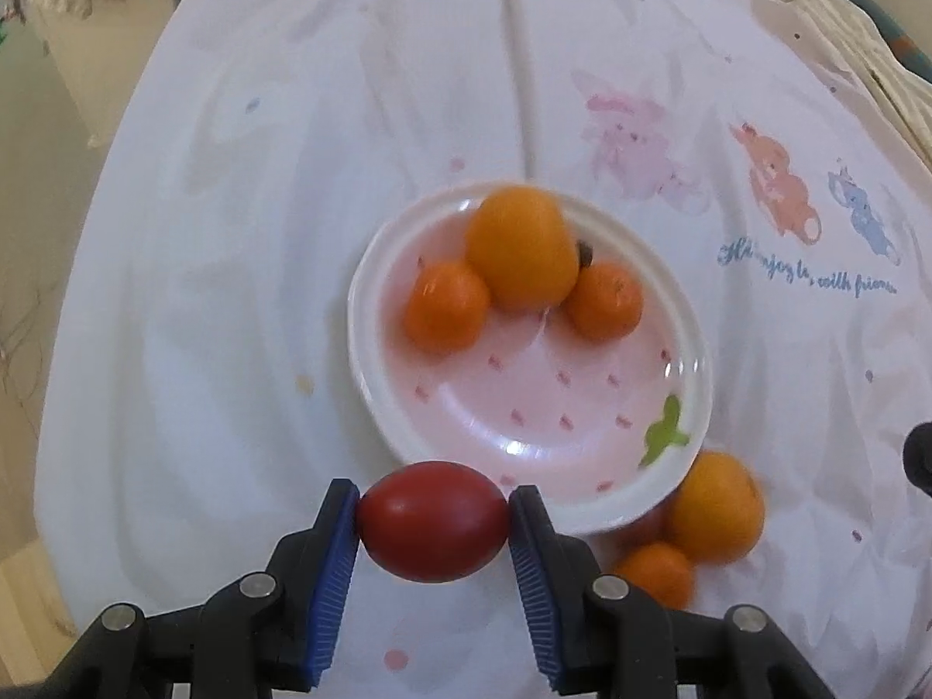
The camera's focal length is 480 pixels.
- Determine the physical width of the red tomato. (Unit: m) Use a full sentence.
- The breadth of the red tomato is about 0.036 m.
- For this image, determine the depth of the small mandarin. (Unit: m) Use a full sentence.
- From where the picture was taken, the small mandarin is about 0.188 m away.
- Could you estimate how far the plate is from the camera (m)? Use a full sentence.
- From where the picture was taken, the plate is about 0.202 m away.
- Check which of the creased white cloth and the red tomato is farther from the camera. Use a full sentence.
- Between the red tomato and the creased white cloth, the one that lies farther from the camera is the creased white cloth.
